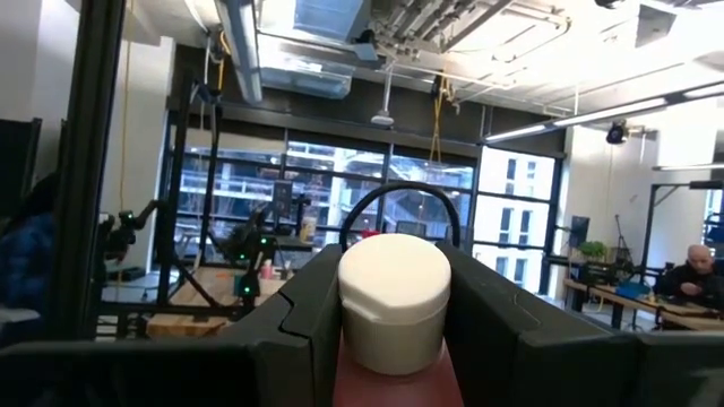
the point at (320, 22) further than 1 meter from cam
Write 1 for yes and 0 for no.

1

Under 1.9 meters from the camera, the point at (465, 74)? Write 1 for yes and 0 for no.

0

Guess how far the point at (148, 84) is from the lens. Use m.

About 3.643 meters from the camera.

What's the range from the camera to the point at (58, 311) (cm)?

It's roughly 44.7 centimeters from the lens.

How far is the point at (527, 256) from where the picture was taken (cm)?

500.6 centimeters.

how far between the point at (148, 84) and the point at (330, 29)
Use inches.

Straight line: 75.9 inches.

